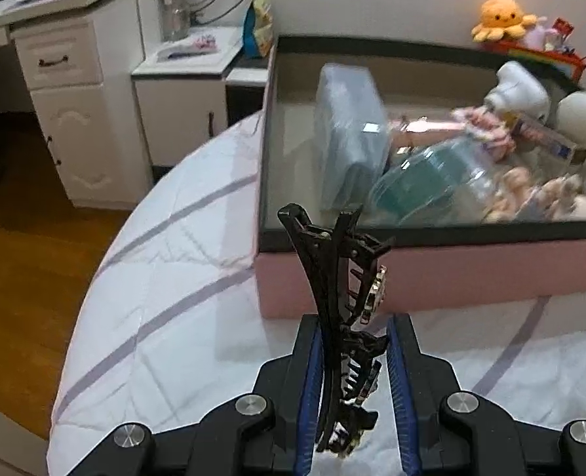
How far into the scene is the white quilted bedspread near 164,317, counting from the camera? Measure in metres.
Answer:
0.186 m.
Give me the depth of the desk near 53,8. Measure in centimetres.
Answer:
76.4 cm.
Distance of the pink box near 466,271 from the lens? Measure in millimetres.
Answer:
170 mm.
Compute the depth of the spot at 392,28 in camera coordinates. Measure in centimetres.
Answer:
119.1 cm.
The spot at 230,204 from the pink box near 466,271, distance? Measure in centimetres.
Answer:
14.1 cm.
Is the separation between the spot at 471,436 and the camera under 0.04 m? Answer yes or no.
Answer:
No.
